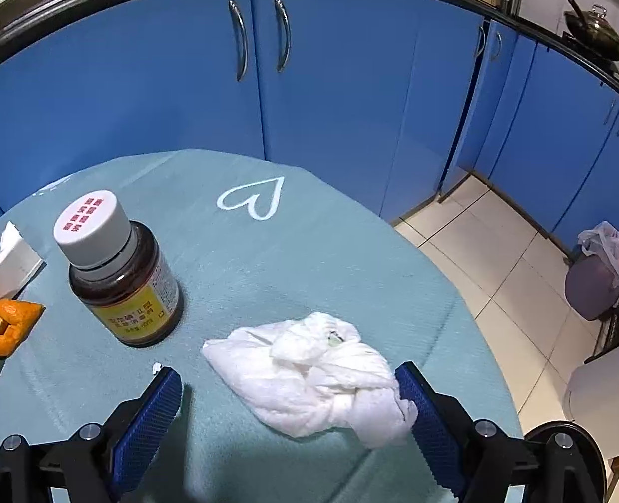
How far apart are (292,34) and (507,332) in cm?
94.4

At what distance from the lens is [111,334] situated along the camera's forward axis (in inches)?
5.22

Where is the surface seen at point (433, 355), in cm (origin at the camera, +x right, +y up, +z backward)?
(6.0, -4.8, -13.2)

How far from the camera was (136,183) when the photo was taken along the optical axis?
0.22m

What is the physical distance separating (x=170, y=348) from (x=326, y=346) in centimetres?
7.7

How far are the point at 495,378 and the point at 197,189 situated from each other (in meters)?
0.22

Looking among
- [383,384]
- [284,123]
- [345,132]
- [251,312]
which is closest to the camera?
[383,384]

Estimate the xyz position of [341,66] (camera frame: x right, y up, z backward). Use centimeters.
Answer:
(5.8, 30.8, -44.0)

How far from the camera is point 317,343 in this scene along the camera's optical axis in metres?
0.11

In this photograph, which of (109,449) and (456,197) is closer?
(109,449)

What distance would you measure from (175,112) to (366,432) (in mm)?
378

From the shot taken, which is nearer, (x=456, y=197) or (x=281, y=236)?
(x=281, y=236)

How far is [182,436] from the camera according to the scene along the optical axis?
0.339 feet

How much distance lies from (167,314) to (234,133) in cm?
34.2

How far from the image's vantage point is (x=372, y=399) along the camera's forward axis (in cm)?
9.3

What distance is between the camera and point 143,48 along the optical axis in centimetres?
24.3

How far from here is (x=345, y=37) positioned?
0.40 meters

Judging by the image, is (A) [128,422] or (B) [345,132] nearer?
(A) [128,422]

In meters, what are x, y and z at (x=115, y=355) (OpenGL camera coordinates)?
(-0.097, -0.050, -0.125)

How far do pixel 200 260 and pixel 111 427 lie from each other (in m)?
0.11

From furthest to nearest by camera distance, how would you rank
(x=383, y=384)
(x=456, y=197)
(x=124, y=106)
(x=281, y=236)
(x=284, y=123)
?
1. (x=456, y=197)
2. (x=284, y=123)
3. (x=124, y=106)
4. (x=281, y=236)
5. (x=383, y=384)

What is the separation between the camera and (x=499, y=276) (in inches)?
36.48

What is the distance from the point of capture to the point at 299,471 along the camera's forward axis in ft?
0.32
